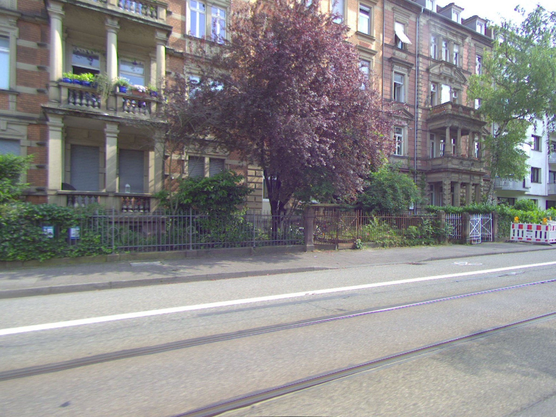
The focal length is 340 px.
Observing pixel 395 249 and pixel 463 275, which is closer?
pixel 463 275

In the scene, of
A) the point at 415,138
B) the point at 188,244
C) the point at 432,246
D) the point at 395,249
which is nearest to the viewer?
the point at 188,244

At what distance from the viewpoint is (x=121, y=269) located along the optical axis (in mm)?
8235

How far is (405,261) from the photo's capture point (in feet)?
35.4

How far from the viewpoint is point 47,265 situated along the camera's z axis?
8.67 m

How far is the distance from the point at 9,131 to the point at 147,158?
189 inches

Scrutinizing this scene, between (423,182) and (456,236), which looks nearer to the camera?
(456,236)

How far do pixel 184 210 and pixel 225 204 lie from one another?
1245 millimetres

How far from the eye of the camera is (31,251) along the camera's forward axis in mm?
8682

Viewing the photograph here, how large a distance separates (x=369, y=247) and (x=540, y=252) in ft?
22.1

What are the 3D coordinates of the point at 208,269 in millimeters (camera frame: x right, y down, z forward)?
(-1665, 1425, 8377)

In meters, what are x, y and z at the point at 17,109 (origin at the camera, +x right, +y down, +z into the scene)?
(-9.82, -3.57, 13.50)

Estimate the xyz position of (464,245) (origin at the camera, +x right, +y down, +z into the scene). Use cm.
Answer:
(828, 157, 1476)

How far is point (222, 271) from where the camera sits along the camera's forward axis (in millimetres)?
8346

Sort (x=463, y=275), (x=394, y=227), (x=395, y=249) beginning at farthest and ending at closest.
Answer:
(x=394, y=227) → (x=395, y=249) → (x=463, y=275)

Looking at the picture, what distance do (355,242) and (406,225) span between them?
3.34 metres

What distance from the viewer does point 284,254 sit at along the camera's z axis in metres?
11.0

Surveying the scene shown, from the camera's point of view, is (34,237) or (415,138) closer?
(34,237)

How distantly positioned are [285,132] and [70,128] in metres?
9.73

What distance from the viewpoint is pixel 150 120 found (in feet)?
29.7

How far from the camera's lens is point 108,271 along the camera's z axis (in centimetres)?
786

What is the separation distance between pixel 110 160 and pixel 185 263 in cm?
628

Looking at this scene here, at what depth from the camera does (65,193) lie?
12.5 metres
